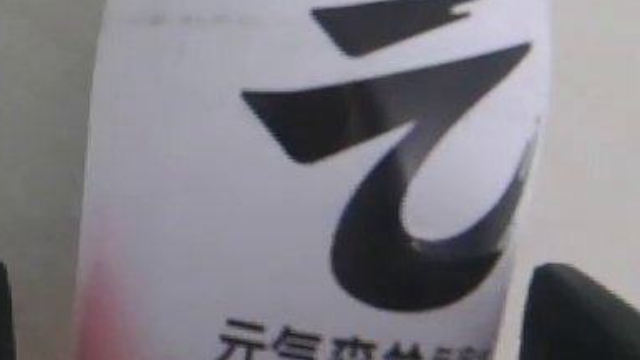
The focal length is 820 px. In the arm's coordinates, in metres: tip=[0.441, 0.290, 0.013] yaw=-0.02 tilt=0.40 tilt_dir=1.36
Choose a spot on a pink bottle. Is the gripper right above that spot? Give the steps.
Pink bottle: pixel (322, 92)
Spot straight below the gripper: (277, 323)
Offset right in the image ≈ 0.001 m
Offset up in the image ≈ 0.033 m
Image right, in the arm's axes = (cos(yaw), sin(yaw)) = (cos(-0.02), sin(-0.02)) = (1.000, -0.020)
Image up, in the arm's axes = (-sin(yaw), cos(yaw)) = (0.020, 1.000)
Move = offset right * image right + offset up * image up = 0.001 * (1.000, -0.020) + 0.033 * (0.020, 1.000) = (0.002, 0.033) m
Goal = tip + move = (0.441, 0.290) + (0.002, 0.033) = (0.443, 0.323) m
Length of the move = sqrt(0.002^2 + 0.033^2) = 0.033 m
Lined up (within 0.02 m)? 0.033 >= 0.02, so no
